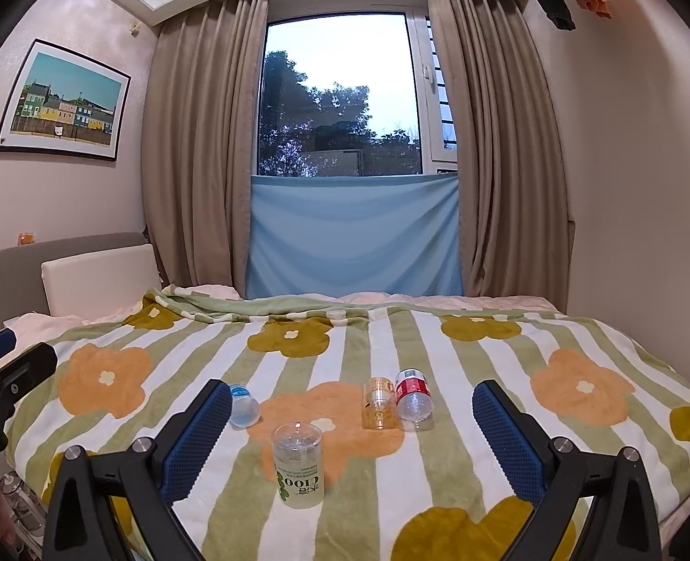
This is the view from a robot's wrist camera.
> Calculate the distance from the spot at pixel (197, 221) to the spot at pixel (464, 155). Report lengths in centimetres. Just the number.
119.4
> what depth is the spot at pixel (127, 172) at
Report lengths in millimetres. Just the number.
994
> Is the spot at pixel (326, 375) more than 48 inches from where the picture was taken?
No
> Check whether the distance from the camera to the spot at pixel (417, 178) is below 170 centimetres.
Yes
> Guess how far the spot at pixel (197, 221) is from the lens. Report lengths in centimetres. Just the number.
112.3
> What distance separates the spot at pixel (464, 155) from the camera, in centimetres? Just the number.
109.3
